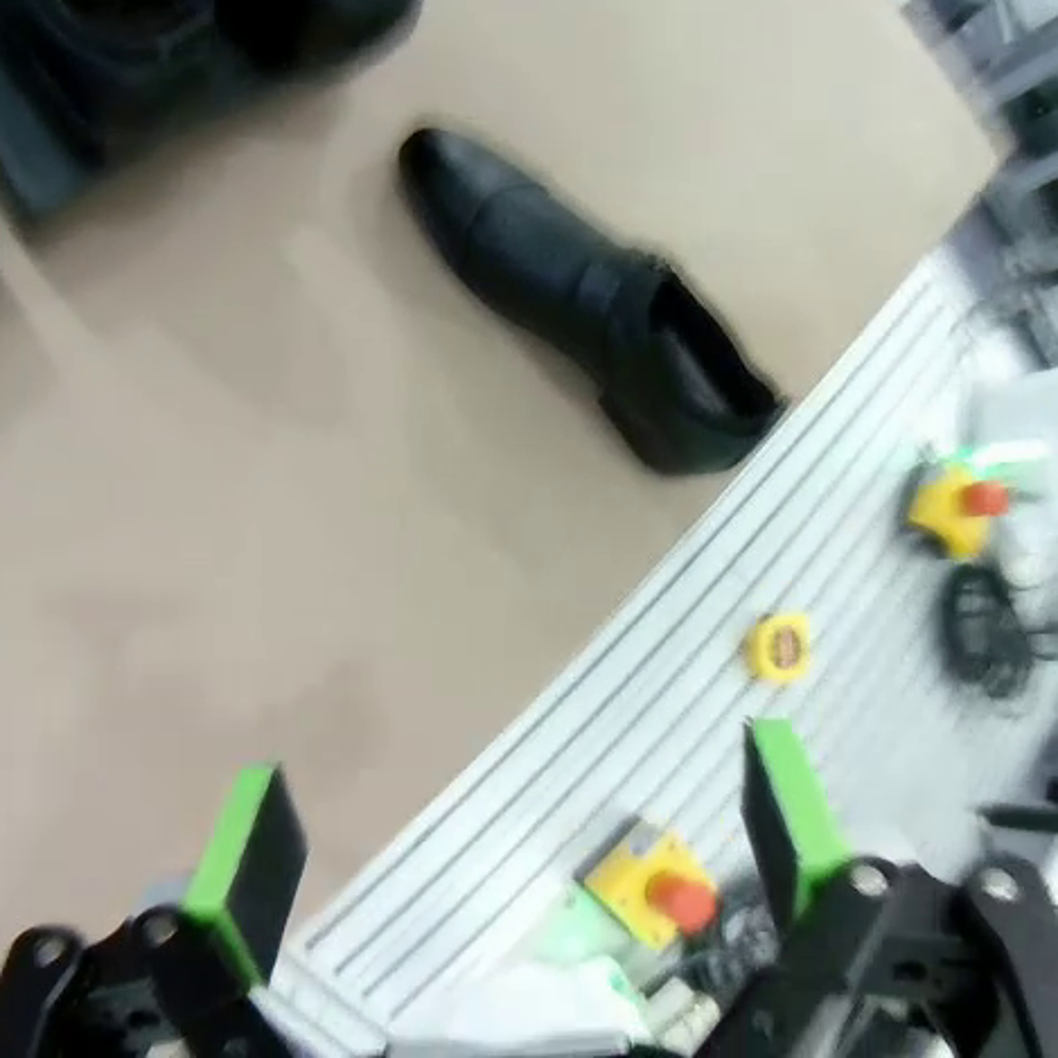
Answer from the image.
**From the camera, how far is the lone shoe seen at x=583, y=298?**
I'd estimate 16.8 inches.

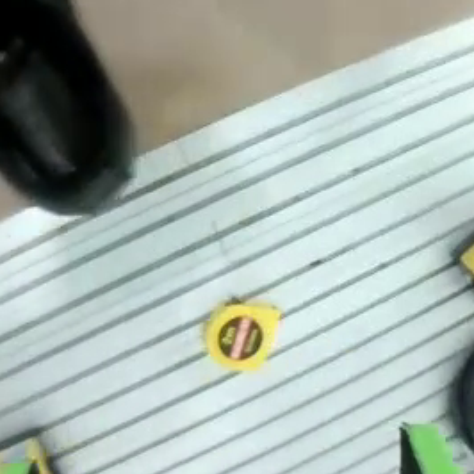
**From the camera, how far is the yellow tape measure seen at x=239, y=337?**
I'd estimate 21.3 inches.

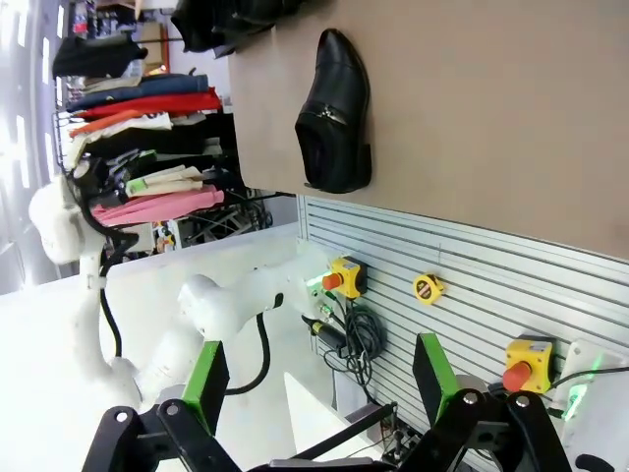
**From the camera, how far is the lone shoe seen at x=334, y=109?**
I'd estimate 20.0 inches.

